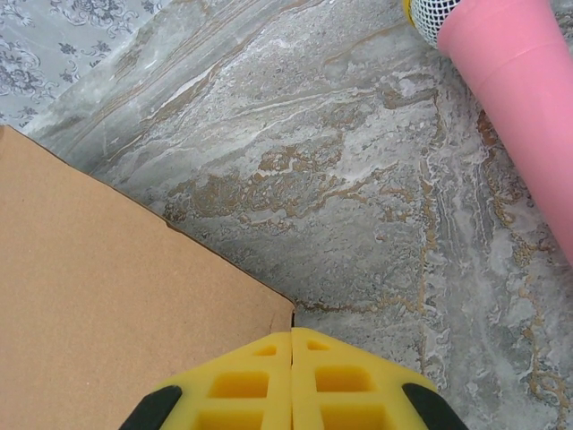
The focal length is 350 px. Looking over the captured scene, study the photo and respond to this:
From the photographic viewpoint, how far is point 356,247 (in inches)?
6.30

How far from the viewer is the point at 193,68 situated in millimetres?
258

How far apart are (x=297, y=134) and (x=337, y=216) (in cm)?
5.5

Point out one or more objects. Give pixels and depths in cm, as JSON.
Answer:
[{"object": "pink stick", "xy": [514, 98], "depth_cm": 12.0}]

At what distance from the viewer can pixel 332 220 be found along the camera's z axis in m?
0.170

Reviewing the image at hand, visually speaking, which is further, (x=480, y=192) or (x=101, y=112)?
(x=101, y=112)

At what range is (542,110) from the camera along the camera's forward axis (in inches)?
4.50

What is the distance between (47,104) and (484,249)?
431 mm

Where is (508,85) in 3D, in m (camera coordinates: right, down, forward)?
(0.078, -0.046, 0.122)

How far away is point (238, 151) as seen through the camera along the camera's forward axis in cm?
21.2

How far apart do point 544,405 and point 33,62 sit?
451 millimetres

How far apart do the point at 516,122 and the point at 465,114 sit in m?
0.037

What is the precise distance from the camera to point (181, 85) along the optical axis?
25.9 centimetres

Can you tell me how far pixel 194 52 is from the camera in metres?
0.265

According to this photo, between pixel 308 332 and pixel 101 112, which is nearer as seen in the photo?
pixel 308 332

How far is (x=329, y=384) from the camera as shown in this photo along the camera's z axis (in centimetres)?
7.3

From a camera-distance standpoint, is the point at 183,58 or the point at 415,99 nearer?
the point at 415,99

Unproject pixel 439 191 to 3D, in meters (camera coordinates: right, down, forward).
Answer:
(0.066, -0.010, 0.151)
